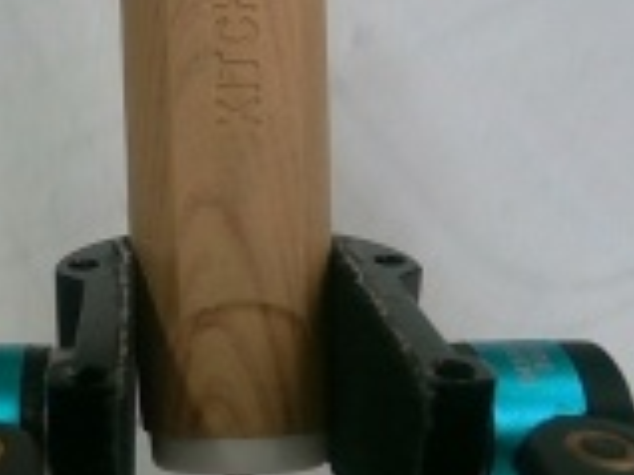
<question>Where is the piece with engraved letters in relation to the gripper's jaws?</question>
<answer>It is between the two black jaws.</answer>
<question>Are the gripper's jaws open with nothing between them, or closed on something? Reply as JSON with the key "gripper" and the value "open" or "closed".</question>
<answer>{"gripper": "closed"}</answer>
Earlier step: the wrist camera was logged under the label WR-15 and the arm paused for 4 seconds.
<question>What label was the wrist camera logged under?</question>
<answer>WR-15</answer>
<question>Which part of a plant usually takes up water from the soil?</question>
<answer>The roots</answer>
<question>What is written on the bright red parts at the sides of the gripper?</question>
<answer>The bright parts at the sides of the gripper are teal blue, not red.</answer>
<question>Say how much deeper the surface at x=332, y=181 sits than the surface at x=185, y=97. Measure in cm. Answer in a sentence.</question>
<answer>The additional distance from the camera to the surface at x=332, y=181, beyond the surface at x=185, y=97, is 9.5 cm.</answer>
